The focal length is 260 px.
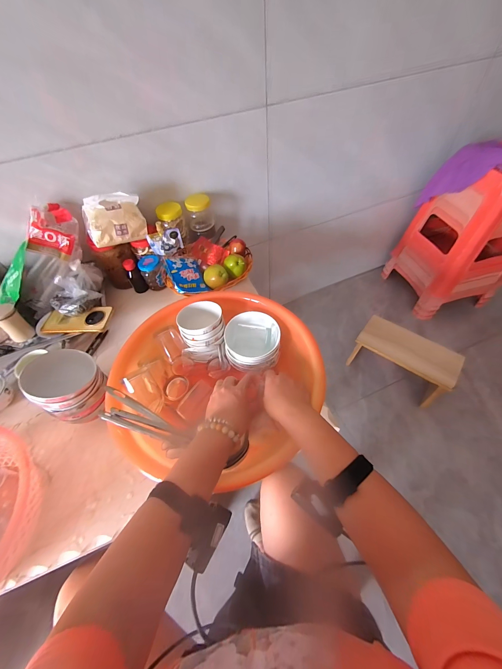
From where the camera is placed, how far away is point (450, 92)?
0.859 meters

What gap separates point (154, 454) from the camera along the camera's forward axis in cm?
42.1

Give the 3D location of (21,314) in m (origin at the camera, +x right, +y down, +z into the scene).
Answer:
(-0.563, -0.048, 0.628)

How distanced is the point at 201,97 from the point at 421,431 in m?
1.285

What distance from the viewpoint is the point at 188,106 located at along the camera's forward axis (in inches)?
24.69

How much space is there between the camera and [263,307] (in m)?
0.555

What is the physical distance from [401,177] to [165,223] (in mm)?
1004

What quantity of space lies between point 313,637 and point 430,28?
1.247 meters

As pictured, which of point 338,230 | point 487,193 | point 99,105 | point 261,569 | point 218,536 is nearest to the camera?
point 218,536

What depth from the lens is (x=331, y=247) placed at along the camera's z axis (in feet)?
3.973

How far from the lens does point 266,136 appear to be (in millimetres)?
730

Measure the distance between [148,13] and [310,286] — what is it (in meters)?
1.064

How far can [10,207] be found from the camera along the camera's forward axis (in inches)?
25.13

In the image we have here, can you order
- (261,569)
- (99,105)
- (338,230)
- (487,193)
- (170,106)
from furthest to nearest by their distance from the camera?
(338,230) > (487,193) > (170,106) > (99,105) > (261,569)

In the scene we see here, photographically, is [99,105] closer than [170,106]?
Yes

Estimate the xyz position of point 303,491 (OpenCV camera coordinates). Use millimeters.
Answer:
(71, 214, 350)

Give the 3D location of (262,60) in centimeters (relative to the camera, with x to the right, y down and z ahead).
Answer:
(2.7, -65.3, 61.0)

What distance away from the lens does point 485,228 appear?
35.25 inches

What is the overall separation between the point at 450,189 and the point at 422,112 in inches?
11.48

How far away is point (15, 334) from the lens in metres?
0.628

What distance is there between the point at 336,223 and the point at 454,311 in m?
0.713

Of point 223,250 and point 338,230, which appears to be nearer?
point 223,250

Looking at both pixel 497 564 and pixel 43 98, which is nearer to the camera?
pixel 43 98
